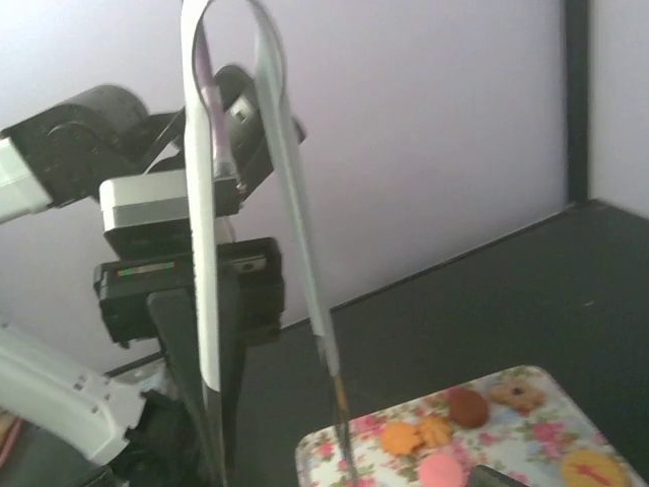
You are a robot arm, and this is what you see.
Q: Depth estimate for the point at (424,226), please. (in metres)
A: 0.803 m
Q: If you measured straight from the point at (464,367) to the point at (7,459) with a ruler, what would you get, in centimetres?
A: 68.5 cm
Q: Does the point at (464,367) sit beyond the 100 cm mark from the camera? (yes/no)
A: no
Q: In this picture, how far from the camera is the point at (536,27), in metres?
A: 0.709 m
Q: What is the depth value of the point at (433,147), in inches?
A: 29.3 in
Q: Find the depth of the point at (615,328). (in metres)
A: 0.561 m
